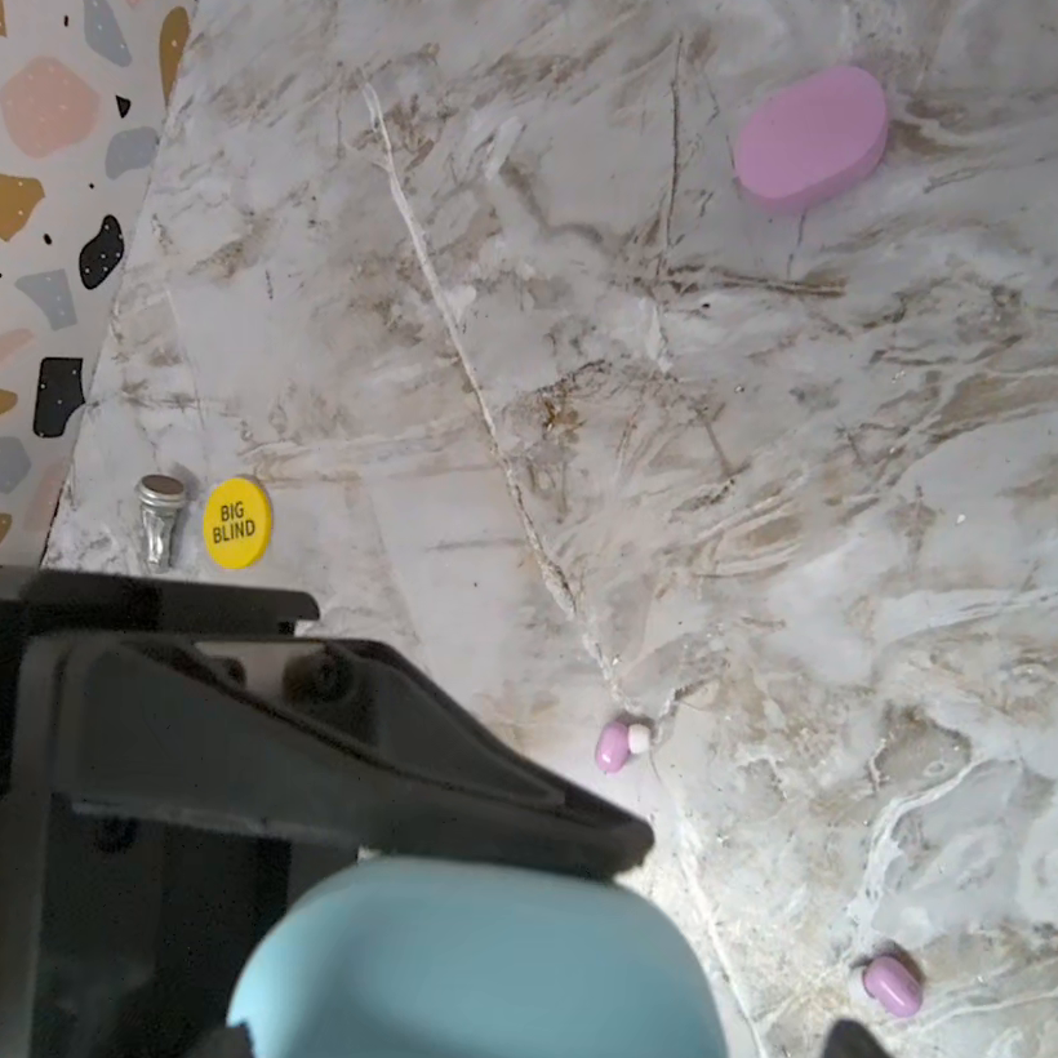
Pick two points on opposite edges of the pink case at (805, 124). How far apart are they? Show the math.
Actual size ~ 4.6 cm
Opposite edges: (788, 86), (837, 193)
Apparent size = sqrt((837 - 788)**2 + (193 - 86)**2) = 118 px
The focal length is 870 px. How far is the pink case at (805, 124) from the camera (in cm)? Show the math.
Depth = focal length * actual size / apparent size = 870 * 4.6 / 118 = 33.9 cm
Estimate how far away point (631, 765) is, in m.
0.396
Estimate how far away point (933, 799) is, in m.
0.340
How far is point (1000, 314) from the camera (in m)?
0.335
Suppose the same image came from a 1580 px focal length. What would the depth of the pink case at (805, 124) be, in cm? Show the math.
Depth = focal length * actual size / apparent size = 1580 * 4.6 / 118 = 61.6 cm
